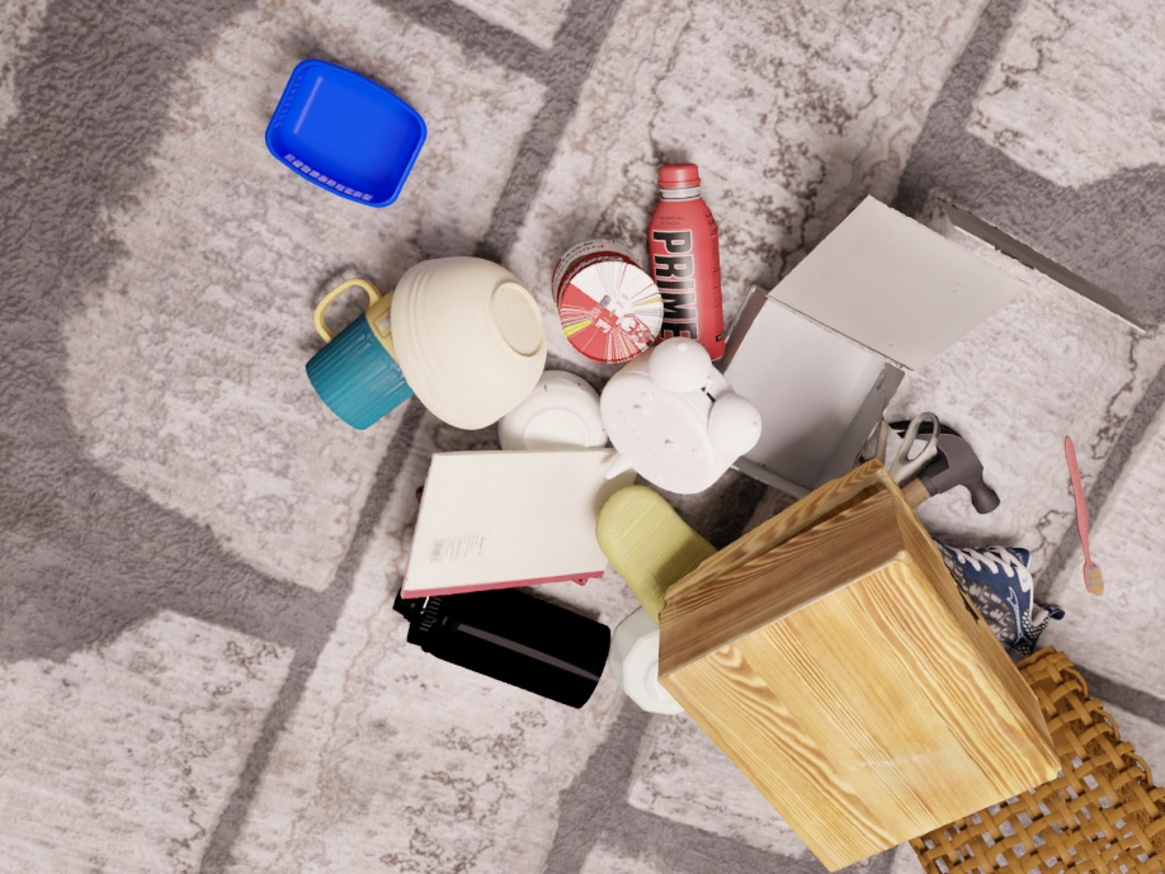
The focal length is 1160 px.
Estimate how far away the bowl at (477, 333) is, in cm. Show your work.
Edges: (467, 257), (467, 429)
True size parallel to the image plane ≈ 14.5 cm
Size in pixels = 429 − 257 = 172 px
Depth = focal length × true size ÷ size in pixels = 1160 × 14.5 ÷ 172 = 97.8 cm
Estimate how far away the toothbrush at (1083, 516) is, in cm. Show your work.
Edges: (1064, 437), (1097, 595)
True size parallel to the image plane ≈ 16.9 cm
Size in pixels = √((1097 − 1064)² + (595 − 437)²) = 161 px
Depth = focal length × true size ÷ size in pixels = 1160 × 16.9 ÷ 161 = 121.8 cm
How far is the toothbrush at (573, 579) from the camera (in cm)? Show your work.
Edges: (417, 487), (601, 576)
True size parallel to the image plane ≈ 19.7 cm
Size in pixels = √((601 − 417)² + (576 − 487)²) = 204 px
Depth = focal length × true size ÷ size in pixels = 1160 × 19.7 ÷ 204 = 112.0 cm
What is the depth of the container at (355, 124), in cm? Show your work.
Edges: (278, 102), (413, 165)
True size parallel to the image plane ≈ 12.5 cm
Size in pixels = √((413 − 278)² + (165 − 102)²) = 149 px
Depth = focal length × true size ÷ size in pixels = 1160 × 12.5 ÷ 149 = 97.3 cm
